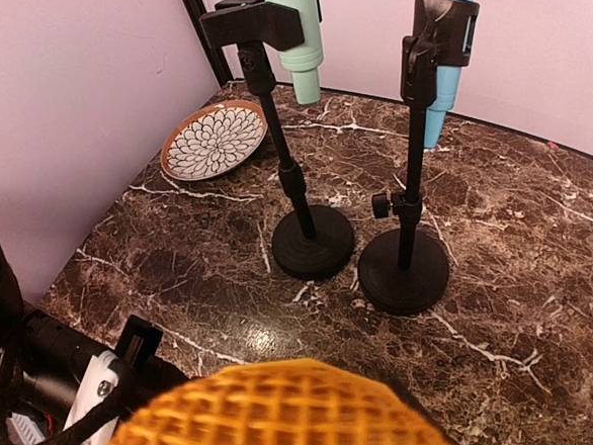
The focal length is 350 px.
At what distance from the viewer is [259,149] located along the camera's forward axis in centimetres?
59.3

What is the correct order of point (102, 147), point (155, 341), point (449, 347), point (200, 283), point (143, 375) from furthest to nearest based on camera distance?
point (102, 147), point (200, 283), point (449, 347), point (155, 341), point (143, 375)

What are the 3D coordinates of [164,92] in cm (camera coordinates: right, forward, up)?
(-28.7, 68.3, 28.3)

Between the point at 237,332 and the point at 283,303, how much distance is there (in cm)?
6.8

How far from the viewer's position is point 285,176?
0.34 metres

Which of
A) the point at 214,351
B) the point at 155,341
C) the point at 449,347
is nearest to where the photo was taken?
the point at 155,341

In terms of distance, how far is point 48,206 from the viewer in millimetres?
523

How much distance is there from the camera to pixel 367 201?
1.573 feet

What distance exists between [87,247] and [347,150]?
49.0 cm

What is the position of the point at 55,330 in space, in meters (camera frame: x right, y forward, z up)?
(-0.130, 0.151, -0.059)

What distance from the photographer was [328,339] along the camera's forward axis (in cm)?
38.1

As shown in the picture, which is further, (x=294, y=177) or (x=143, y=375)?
(x=294, y=177)

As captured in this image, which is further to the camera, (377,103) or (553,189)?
(377,103)

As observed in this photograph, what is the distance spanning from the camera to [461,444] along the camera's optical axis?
10.94 inches

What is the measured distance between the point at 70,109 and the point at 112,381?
586 millimetres

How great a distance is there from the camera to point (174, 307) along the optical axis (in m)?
0.45

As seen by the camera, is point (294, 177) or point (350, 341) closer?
point (294, 177)

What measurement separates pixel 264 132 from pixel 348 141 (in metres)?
0.14

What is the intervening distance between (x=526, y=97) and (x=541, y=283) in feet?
1.01

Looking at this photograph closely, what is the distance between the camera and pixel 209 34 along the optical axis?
0.705 feet

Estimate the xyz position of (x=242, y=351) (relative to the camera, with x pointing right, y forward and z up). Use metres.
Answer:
(-0.064, 0.392, -0.154)

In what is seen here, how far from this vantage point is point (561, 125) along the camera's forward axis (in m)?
0.45

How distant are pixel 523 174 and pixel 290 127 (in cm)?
40.2
